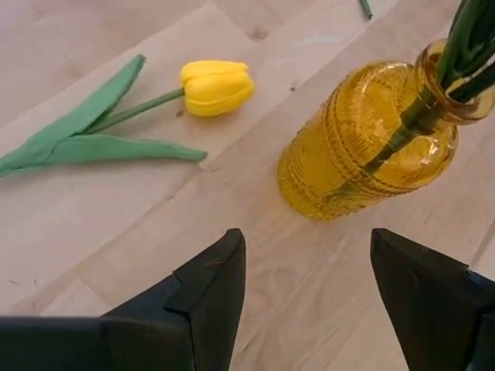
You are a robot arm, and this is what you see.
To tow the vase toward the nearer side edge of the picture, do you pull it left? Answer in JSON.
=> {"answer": "no"}
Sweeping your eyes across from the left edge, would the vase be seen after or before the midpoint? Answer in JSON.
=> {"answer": "after"}
